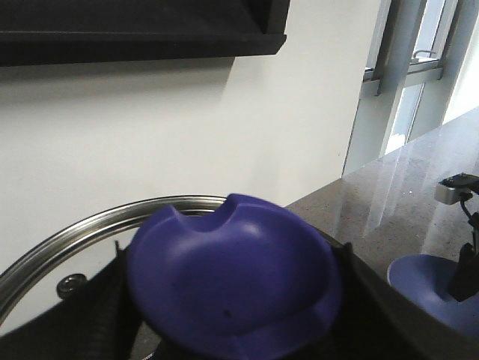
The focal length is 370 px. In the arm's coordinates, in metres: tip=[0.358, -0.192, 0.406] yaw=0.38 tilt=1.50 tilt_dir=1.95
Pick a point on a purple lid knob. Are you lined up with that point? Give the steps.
Purple lid knob: pixel (231, 278)
Spot straight below the gripper: (238, 270)
Gap right in the picture ≈ -0.003 m
Gap up in the picture ≈ -0.012 m
Picture right, in the arm's axes = (cos(yaw), sin(yaw)) = (cos(0.38), sin(0.38)) = (0.929, 0.371)
Picture up, in the arm's axes = (-sin(yaw), cos(yaw)) = (-0.371, 0.929)
Move = gap right × picture right + gap up × picture up = -0.003 × (0.929, 0.371) + (-0.012) × (-0.371, 0.929) = (0.002, -0.012) m
New position = tip + move = (0.358, -0.192) + (0.002, -0.012) = (0.360, -0.204) m
Distance to move = √(0.002² + (-0.012)²) = 0.012 m
Lined up (within 0.02 m)? 0.012 < 0.02, so yes
